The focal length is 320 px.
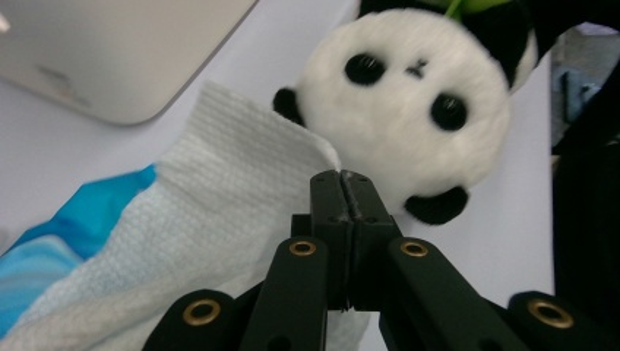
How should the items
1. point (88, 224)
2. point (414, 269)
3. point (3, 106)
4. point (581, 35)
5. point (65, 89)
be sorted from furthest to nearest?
point (581, 35), point (3, 106), point (65, 89), point (88, 224), point (414, 269)

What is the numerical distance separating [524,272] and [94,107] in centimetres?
33.7

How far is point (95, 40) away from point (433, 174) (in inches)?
8.13

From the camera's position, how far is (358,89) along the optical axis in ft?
0.571

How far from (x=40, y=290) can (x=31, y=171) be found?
139 mm

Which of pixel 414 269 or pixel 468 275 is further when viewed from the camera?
pixel 468 275

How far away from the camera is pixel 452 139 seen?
0.577 ft

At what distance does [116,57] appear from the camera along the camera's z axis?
0.195 metres

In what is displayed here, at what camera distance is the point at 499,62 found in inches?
7.70

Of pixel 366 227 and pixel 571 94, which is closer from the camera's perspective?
pixel 366 227

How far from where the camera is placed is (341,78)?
0.598ft

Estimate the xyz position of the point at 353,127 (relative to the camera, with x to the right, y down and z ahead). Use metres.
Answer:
(0.024, -0.026, 0.176)

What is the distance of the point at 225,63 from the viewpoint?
0.987 ft

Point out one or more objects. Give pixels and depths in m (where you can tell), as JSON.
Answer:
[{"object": "blue packet", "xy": [65, 236], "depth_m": 0.149}, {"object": "white tissue", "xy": [221, 212]}]

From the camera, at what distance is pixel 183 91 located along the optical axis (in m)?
0.281

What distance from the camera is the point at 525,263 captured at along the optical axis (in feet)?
0.767

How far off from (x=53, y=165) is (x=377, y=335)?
263 mm

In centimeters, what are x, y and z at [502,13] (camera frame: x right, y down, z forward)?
(11.4, -9.6, 18.7)
